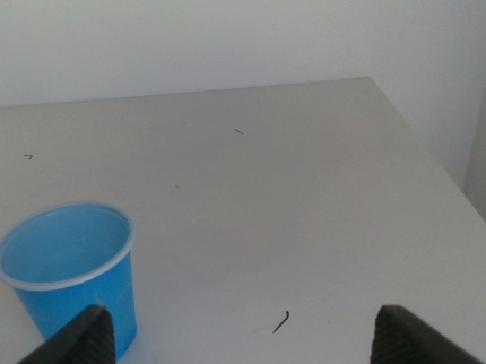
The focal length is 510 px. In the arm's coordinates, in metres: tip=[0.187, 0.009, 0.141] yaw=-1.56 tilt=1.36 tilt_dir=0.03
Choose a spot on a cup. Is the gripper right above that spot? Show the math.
Cup: pixel (60, 259)
Where the gripper would land: below the picture
Offset right in the picture ≈ -0.104 m
Offset up in the picture ≈ 0.148 m
Picture right, in the arm's axes = (cos(yaw), sin(yaw)) = (cos(-1.56), sin(-1.56)) = (0.011, -1.000)
Picture up, in the arm's axes = (-sin(yaw), cos(yaw)) = (1.000, 0.011)
Move = offset right × picture right + offset up × picture up = -0.104 × (0.011, -1.000) + 0.148 × (1.000, 0.011) = (0.147, 0.106) m
Target = tip + move = (0.187, 0.009) + (0.147, 0.106) = (0.334, 0.115) m
Distance to move = √(0.147² + 0.106²) = 0.181 m
Lined up (within 0.02 m)? 0.181 ≥ 0.02, so no
